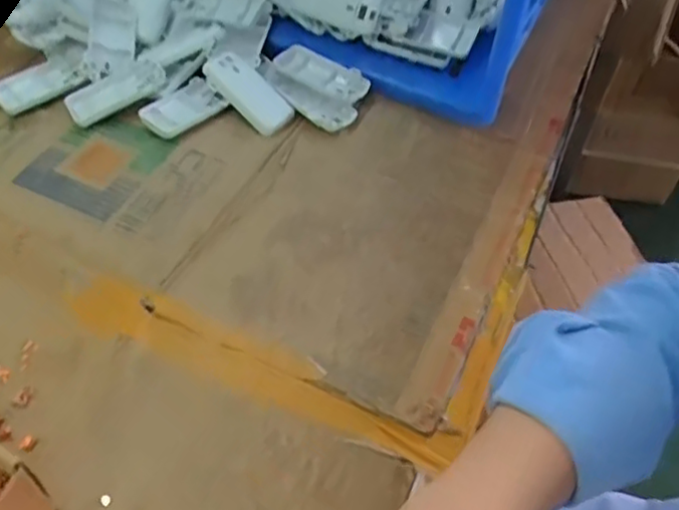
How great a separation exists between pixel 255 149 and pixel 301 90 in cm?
7.6

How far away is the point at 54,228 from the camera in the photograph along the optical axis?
1.761 feet

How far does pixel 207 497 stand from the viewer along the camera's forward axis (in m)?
0.417

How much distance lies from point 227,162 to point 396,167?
14.9 cm

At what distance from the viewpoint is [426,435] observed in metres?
0.454

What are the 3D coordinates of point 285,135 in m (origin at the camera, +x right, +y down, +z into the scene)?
(-0.050, -0.111, 0.622)

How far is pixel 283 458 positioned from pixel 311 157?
0.276 meters

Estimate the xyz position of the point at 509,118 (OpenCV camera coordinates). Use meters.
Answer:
(0.160, -0.128, 0.629)

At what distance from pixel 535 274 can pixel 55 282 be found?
0.794 meters

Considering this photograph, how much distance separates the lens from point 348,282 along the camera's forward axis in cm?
51.0

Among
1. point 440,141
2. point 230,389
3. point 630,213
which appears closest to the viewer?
point 230,389

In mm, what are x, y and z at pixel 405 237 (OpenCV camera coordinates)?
(54, -14, 550)

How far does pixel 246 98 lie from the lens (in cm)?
62.0

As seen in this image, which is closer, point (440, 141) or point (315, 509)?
point (315, 509)

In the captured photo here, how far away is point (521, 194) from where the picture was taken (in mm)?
593

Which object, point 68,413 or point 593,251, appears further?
point 593,251

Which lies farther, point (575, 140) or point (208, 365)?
point (575, 140)

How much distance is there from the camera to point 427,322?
19.95 inches

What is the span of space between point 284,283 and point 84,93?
0.279 m

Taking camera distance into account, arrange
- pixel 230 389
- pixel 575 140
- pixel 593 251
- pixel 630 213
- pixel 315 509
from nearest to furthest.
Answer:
pixel 315 509 → pixel 230 389 → pixel 593 251 → pixel 575 140 → pixel 630 213

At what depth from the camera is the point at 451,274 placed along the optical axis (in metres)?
0.533

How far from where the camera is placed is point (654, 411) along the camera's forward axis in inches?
13.57

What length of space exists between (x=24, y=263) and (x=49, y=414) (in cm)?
13.0
